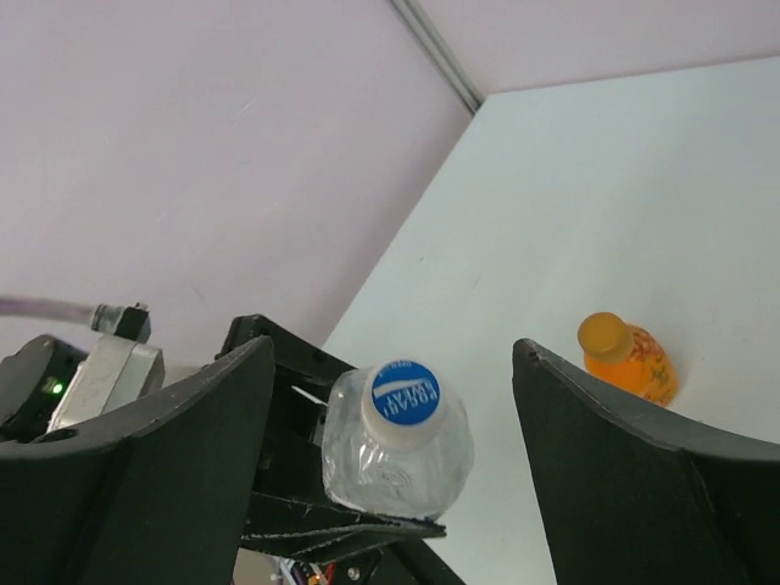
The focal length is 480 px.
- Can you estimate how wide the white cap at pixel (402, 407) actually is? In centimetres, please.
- I'd put it at 3.0 cm.
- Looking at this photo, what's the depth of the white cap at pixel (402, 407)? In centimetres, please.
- Approximately 17.2 cm.
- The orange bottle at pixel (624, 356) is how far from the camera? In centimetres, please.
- It's roughly 39.2 cm from the lens.
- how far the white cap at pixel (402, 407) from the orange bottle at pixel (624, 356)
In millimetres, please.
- Best guess: 288 mm.
